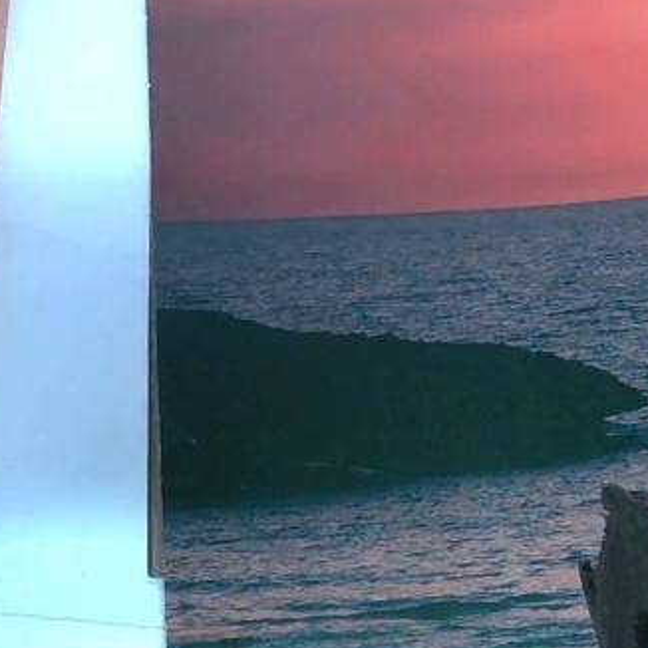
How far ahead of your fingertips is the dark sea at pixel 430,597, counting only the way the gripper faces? 7.7 cm ahead.
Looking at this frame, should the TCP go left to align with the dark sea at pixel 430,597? nope
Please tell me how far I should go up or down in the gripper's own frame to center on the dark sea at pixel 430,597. Shift 9.9 cm down.
